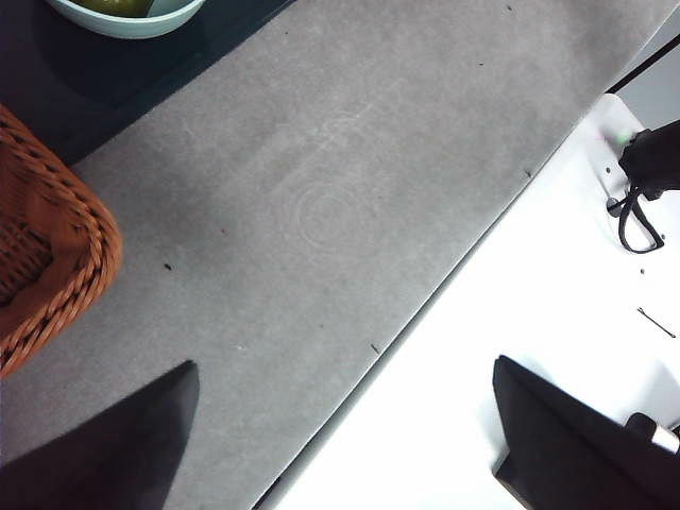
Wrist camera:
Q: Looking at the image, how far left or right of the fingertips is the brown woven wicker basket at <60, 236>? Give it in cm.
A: I'd say 16.0 centimetres to the left.
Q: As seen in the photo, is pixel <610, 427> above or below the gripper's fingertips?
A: Pixel <610, 427> appears below the gripper's fingertips in the photo.
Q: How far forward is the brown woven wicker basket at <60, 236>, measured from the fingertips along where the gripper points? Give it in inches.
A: 5.9 inches forward.
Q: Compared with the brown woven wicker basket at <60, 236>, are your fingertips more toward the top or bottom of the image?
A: The fingertips are closer to the bottom edge than the brown woven wicker basket at <60, 236>.
